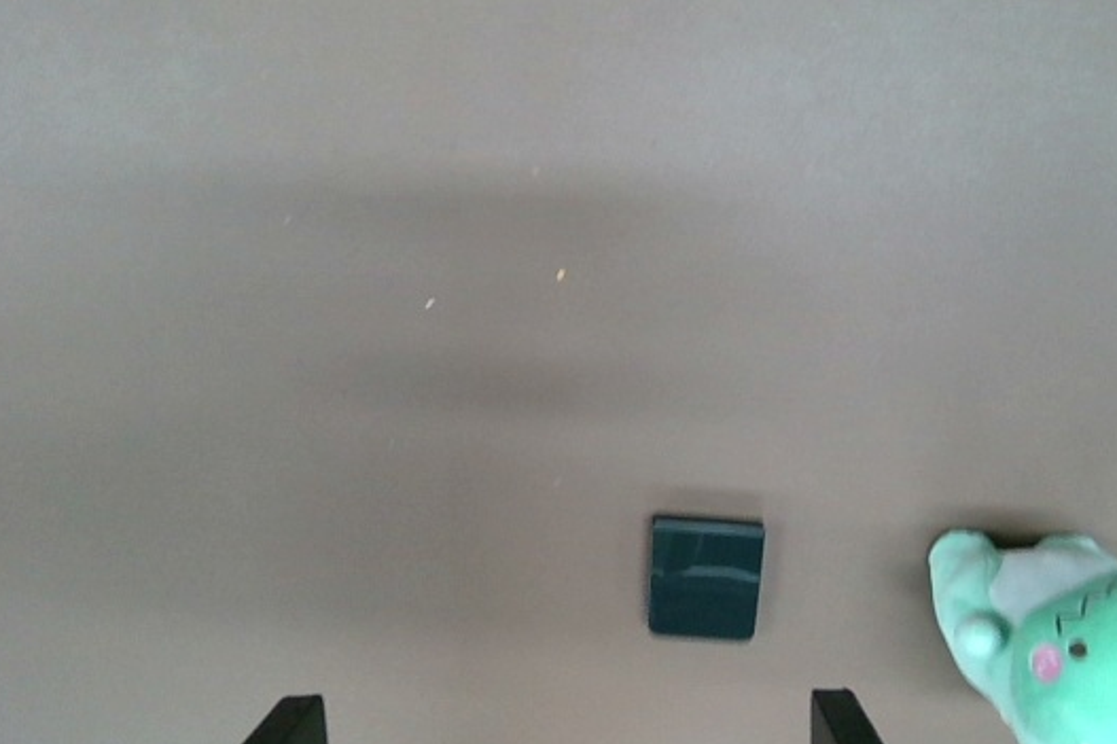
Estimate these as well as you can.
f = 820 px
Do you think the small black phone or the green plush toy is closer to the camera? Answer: The green plush toy.
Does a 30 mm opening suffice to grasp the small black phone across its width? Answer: Nope.
